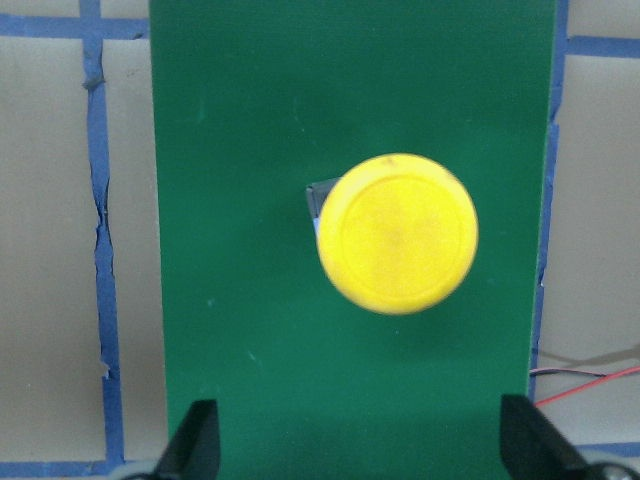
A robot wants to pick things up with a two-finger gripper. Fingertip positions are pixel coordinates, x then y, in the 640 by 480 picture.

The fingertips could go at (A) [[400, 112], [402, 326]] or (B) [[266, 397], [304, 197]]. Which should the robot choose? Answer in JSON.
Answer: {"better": "A", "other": "finger_hits_object"}

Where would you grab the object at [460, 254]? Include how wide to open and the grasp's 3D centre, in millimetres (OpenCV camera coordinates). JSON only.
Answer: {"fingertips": [[329, 311], [432, 135]], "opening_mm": 67, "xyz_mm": [19, -5, 153]}

